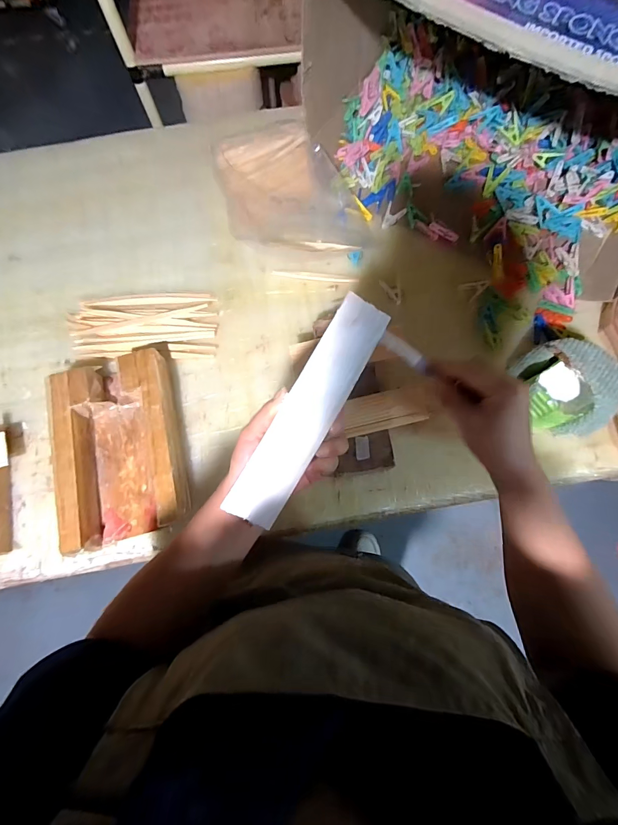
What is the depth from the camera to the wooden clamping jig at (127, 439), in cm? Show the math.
Opposite edges: (123, 355), (123, 540)
Actual size across the line of sight ~ 28.5 cm
Size in pixels = 540 - 355 = 185 px
Focal length ~ 370 px
Distance from the camera = focal length * actual size / size in pixels = 370 * 28.5 / 185 = 57.0 cm
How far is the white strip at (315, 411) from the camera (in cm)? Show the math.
Opposite edges: (370, 303), (242, 520)
Actual size across the line of sight ~ 24.2 cm
Size in pixels = sqrt((370 - 242)**2 + (520 - 303)**2) = 252 px
Distance from the camera = focal length * actual size / size in pixels = 370 * 24.2 / 252 = 35.5 cm
